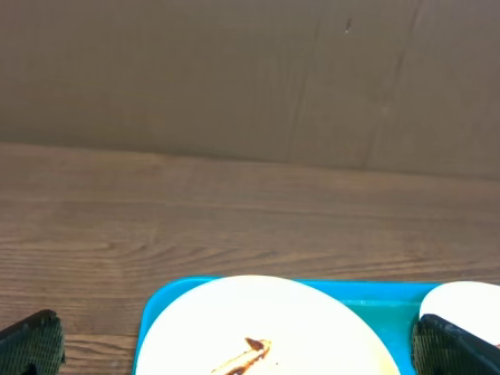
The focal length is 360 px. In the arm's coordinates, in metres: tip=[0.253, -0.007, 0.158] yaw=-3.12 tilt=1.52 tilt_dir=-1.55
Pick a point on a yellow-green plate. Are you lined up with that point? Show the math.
Yellow-green plate: pixel (263, 346)
Going straight down, the gripper lands: below the image
Error right in the image ≈ 0.041 m
Error up in the image ≈ 0.129 m
Image right, in the arm's axes = (cos(yaw), sin(yaw)) = (cos(-3.12), sin(-3.12)) = (-1.000, -0.022)
Image up, in the arm's axes = (-sin(yaw), cos(yaw)) = (0.022, -1.000)
Move = error right · image right + error up · image up = 0.041 · (-1.000, -0.022) + 0.129 · (0.022, -1.000) = (-0.038, -0.130) m
New position = tip + move = (0.253, -0.007) + (-0.038, -0.130) = (0.215, -0.137) m
Distance to move = √((-0.038)² + (-0.130)²) = 0.135 m
Lined up (within 0.02 m)? 0.135 ≥ 0.02, so no
